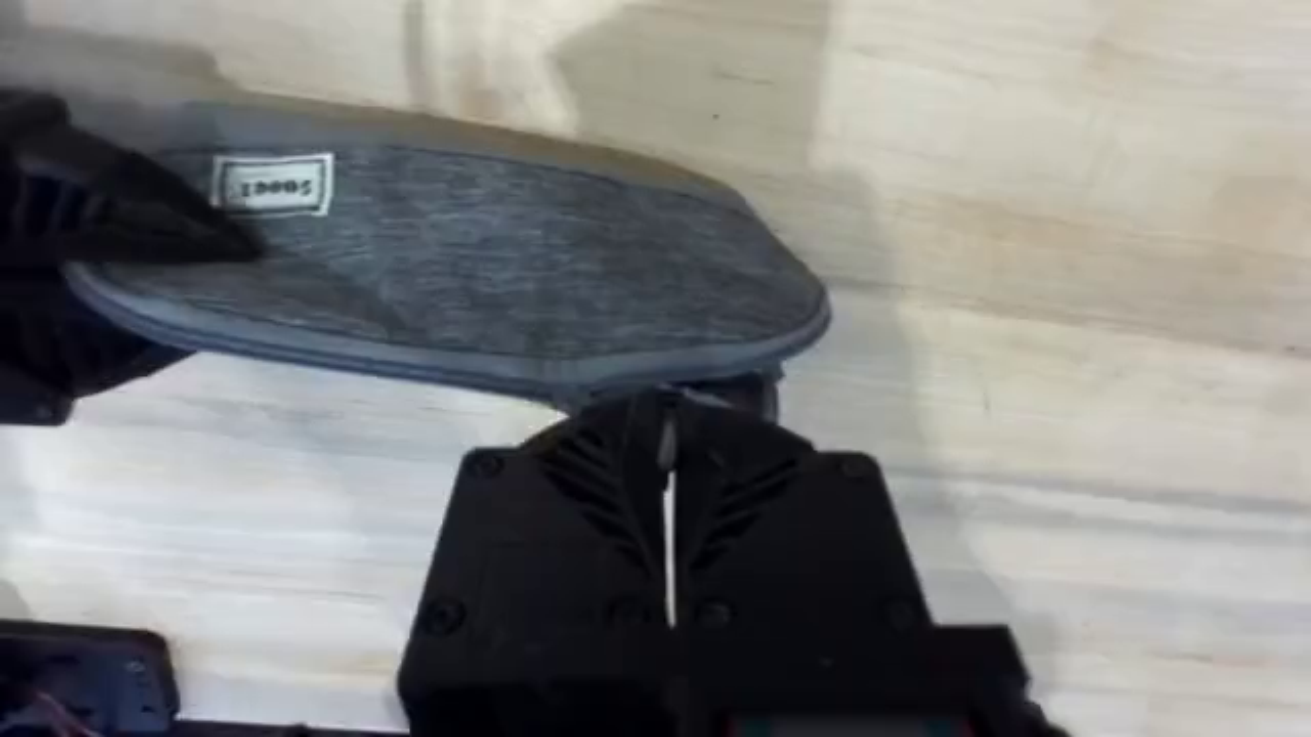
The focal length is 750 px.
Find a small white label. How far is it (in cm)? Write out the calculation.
Location: (267, 185)
Edges: (214, 185), (330, 185)
Apparent size = 330 - 214 = 116 px
Physical size ~ 3.7 cm
Distance from the camera = focal length * physical size / apparent size = 750 * 3.7 / 116 = 23.9 cm
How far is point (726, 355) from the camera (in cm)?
23.2
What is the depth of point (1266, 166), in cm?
29.3
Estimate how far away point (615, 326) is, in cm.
22.8
